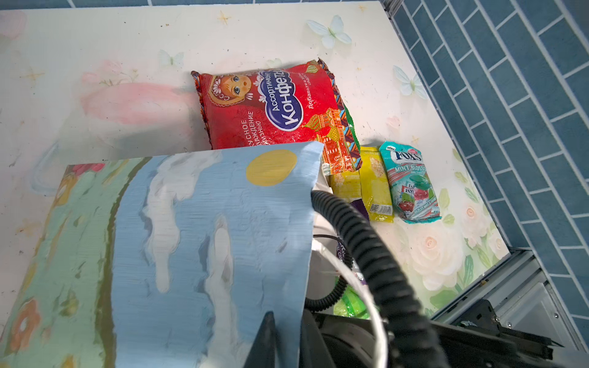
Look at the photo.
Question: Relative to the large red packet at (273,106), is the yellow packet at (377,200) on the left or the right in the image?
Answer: Right

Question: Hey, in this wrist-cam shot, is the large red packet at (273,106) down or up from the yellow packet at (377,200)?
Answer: Up

